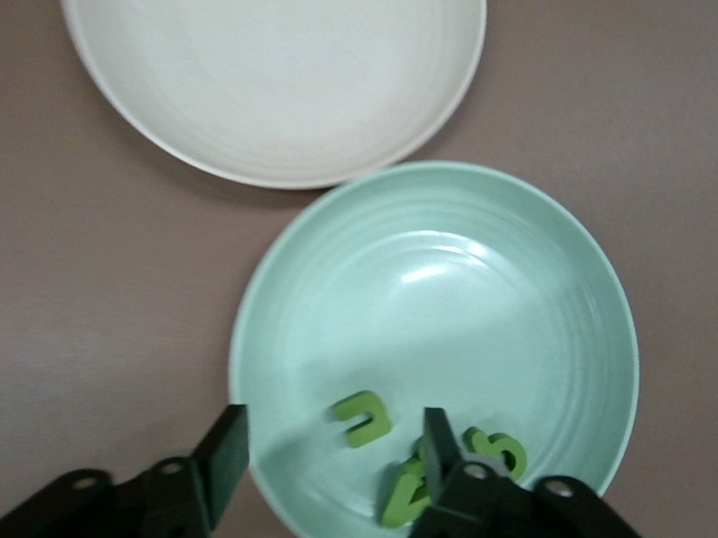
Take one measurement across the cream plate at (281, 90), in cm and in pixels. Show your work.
Physical size ≈ 16.5 cm
Opposite edges: (103, 94), (465, 94)
Size in pixels = 465 − 103 = 362 px
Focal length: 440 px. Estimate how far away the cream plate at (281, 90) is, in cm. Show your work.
Distance from the camera = focal length × physical size ÷ size in pixels = 440 × 16.5 ÷ 362 = 20.1 cm
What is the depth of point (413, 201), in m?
0.211
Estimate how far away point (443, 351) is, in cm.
21.9
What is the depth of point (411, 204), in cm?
21.1
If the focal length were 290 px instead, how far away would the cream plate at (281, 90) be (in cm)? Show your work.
Distance from the camera = focal length × physical size ÷ size in pixels = 290 × 16.5 ÷ 362 = 13.2 cm
